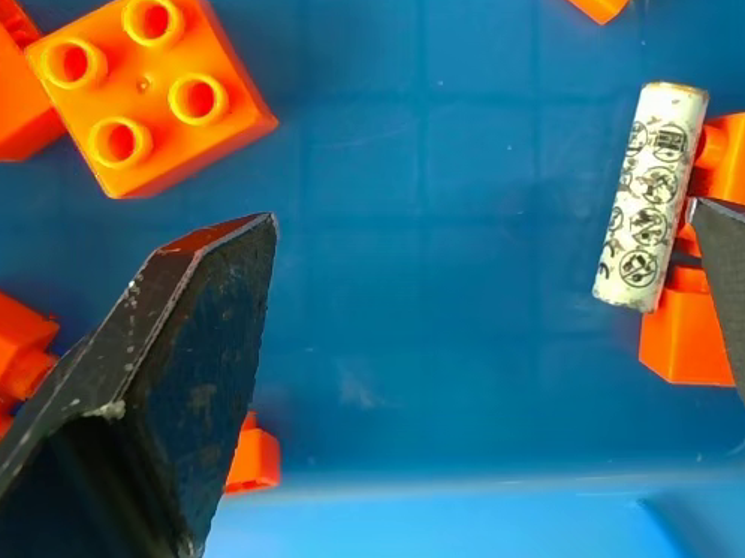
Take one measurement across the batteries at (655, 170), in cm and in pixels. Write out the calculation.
True size ≈ 5.0 cm
Edges: (624, 305), (676, 84)
Size in pixels = √((676 − 624)² + (305 − 84)²) = 227 px
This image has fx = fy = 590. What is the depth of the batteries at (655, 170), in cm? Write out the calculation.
Depth = focal length × true size ÷ size in pixels = 590 × 5.0 ÷ 227 = 13.0 cm
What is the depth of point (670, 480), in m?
0.137
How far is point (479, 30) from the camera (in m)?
0.139
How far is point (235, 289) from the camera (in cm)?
8.2
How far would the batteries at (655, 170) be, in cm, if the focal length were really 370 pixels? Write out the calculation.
Depth = focal length × true size ÷ size in pixels = 370 × 5.0 ÷ 227 = 8.1 cm
